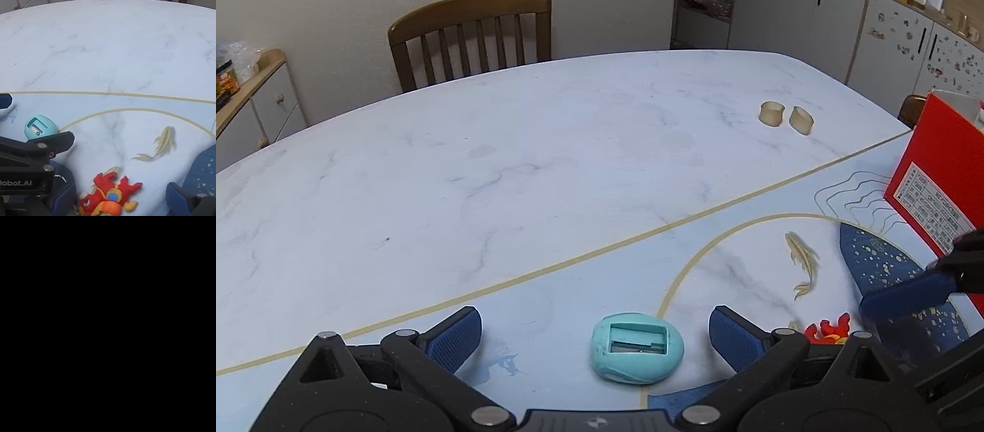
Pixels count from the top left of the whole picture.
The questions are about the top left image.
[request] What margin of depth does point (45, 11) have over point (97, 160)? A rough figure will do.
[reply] Point (45, 11) is 10 in farther back.
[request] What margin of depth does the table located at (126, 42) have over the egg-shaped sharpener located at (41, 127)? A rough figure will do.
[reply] The table located at (126, 42) is 4 in farther back.
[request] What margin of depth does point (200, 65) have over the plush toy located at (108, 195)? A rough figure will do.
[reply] Point (200, 65) is 4 in farther back.
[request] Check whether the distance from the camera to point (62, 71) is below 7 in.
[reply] No.
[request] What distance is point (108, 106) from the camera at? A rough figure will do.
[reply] It's roughly 9 in from the lens.
